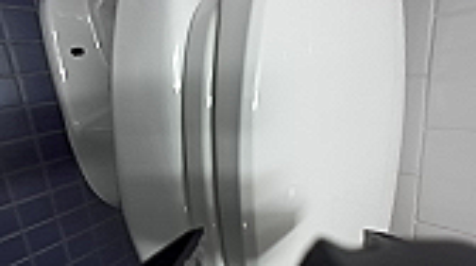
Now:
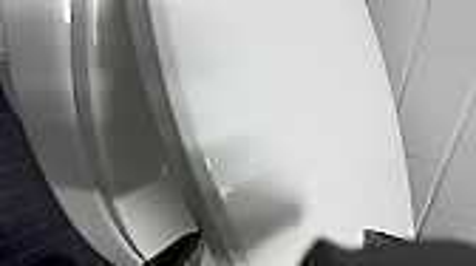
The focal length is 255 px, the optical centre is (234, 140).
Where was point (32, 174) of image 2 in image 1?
[104, 234]
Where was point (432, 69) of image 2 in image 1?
out of view
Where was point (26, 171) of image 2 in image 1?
[99, 232]
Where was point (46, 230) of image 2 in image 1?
out of view
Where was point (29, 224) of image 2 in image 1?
out of view
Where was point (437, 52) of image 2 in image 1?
out of view
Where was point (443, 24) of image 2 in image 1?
out of view
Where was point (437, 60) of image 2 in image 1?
out of view
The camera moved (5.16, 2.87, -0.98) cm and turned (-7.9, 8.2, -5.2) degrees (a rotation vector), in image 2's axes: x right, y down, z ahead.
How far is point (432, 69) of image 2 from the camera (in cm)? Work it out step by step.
Same point in image 1: out of view, so can't triangulate
Estimated depth ~ 35.3 cm
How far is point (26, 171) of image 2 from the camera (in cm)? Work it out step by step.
Same point in image 1: (99, 232)
Lens distortion: small
With the camera's turn undone = (99, 232) rotated by (7.9, -8.2, 5.2) degrees = (48, 186)
Parallax in x = 48 - 26 = 22 px
Pixels from centre = 48 - 234 = -186 px
Depth = (focal length * move right - pixels from centre * move ahead) / parallax = (255 * 5.16 - (-186) * (-0.98)) / 22 = (1315.8 - 182.28) / 22 = 1133.52 / 22 = 51.5 cm
